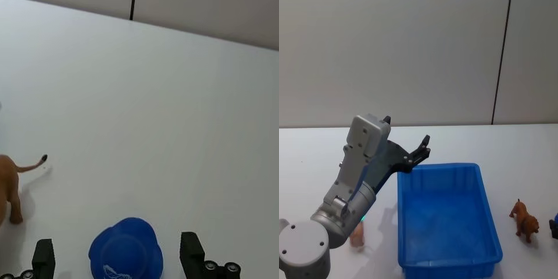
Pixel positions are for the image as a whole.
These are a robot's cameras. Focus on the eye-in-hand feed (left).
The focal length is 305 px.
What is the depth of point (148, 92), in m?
0.328
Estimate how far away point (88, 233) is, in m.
0.217
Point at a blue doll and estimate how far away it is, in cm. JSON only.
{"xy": [125, 256], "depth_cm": 16.4}
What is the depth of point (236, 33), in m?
0.410
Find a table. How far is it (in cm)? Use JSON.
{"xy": [210, 99], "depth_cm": 32.8}
